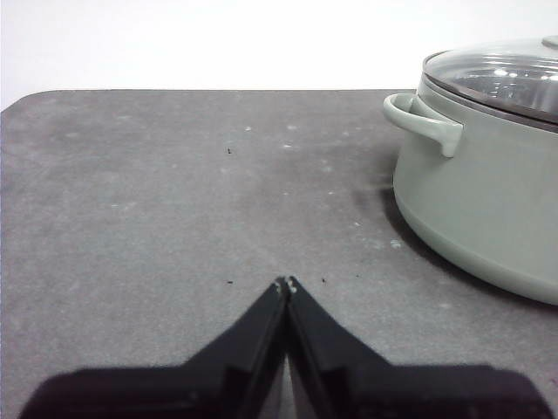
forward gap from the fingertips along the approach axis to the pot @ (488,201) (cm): 13.8
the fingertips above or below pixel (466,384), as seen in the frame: above
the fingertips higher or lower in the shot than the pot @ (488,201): lower
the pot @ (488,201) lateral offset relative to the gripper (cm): right 13.7
